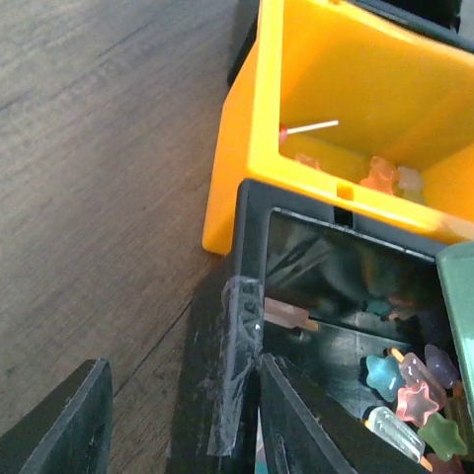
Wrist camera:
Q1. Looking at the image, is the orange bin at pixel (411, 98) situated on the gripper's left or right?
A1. The orange bin at pixel (411, 98) lies to the gripper's right.

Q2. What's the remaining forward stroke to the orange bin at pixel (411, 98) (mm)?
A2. Looking down the gripper's axis, the fingertips are behind the orange bin at pixel (411, 98) by 154 mm.

